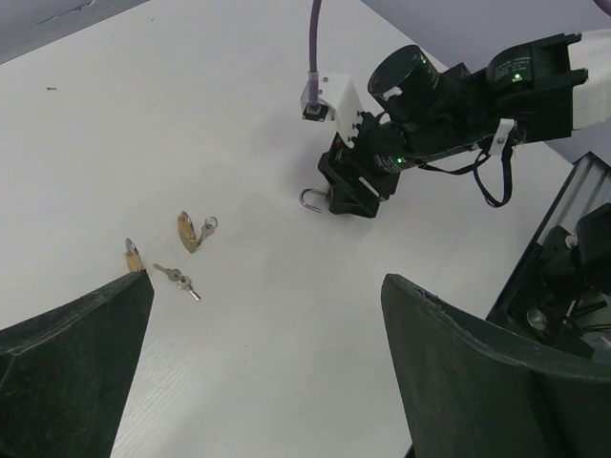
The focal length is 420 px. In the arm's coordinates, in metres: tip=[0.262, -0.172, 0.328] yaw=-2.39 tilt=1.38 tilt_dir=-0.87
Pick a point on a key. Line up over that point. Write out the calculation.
Key: at (183, 283)
Going straight down, the gripper lands at: (208, 390)
Offset right in the picture ≈ -0.038 m
Offset up in the picture ≈ 0.113 m
Picture right, in the arm's axes = (cos(yaw), sin(yaw)) = (cos(-2.39), sin(-2.39)) = (-0.731, -0.683)
Picture up, in the arm's axes = (-sin(yaw), cos(yaw)) = (0.683, -0.731)
Move = offset right · picture right + offset up · picture up = -0.038 · (-0.731, -0.683) + 0.113 · (0.683, -0.731) = (0.105, -0.057) m
Goal = tip + move = (0.262, -0.172) + (0.105, -0.057) = (0.367, -0.229) m
Length of the move = √(0.105² + (-0.057)²) = 0.119 m
Lined up already (within 0.02 m)? 0.119 ≥ 0.02, so no
